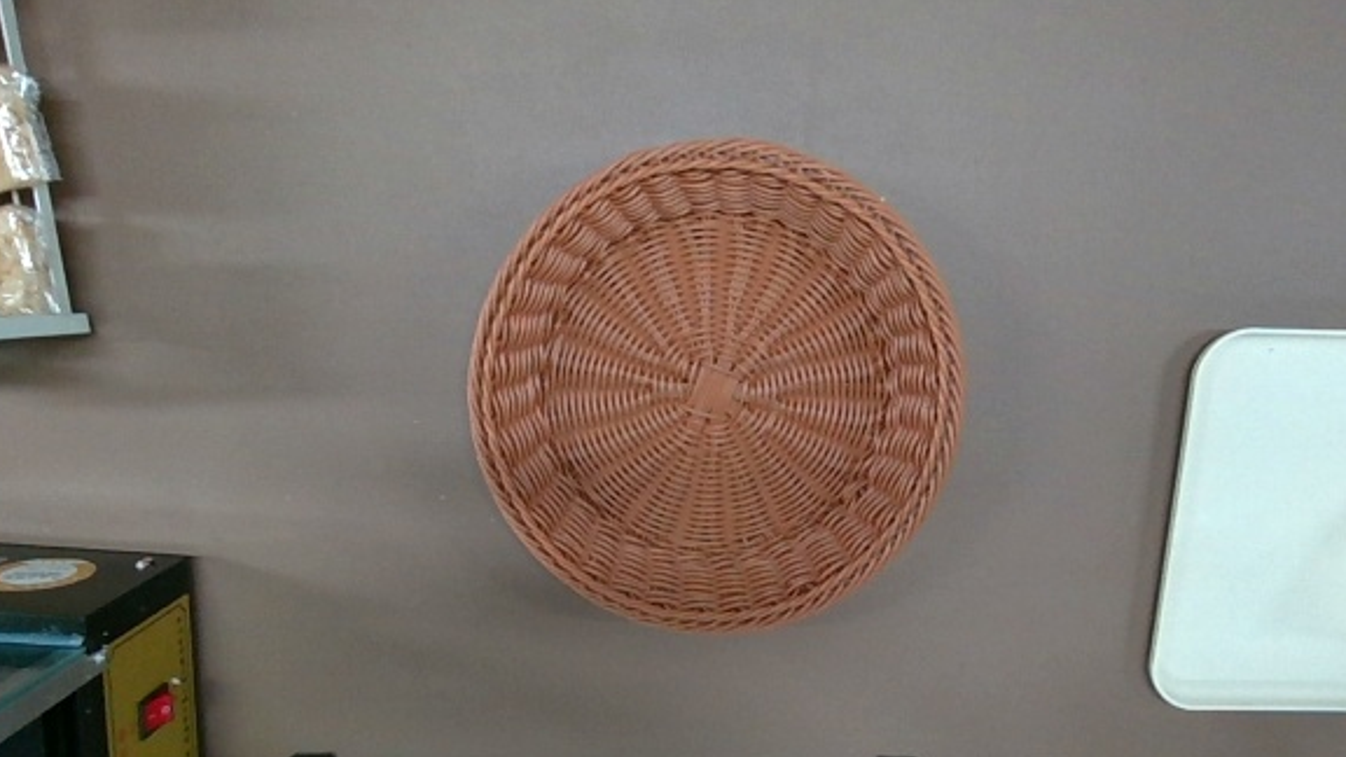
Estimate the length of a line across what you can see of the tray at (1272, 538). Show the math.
Real span ≈ 27.0 cm
Opposite edges: (1285, 330), (1285, 711)
Apparent span = 711 - 330 = 381 px
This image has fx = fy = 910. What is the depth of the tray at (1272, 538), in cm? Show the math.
Depth = focal length · real span / apparent span = 910 · 27.0 / 381 = 64.5 cm
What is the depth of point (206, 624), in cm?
62.5
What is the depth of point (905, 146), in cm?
55.9
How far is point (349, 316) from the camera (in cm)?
58.0
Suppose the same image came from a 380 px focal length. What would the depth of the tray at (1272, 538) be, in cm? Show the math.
Depth = focal length · real span / apparent span = 380 · 27.0 / 381 = 26.9 cm
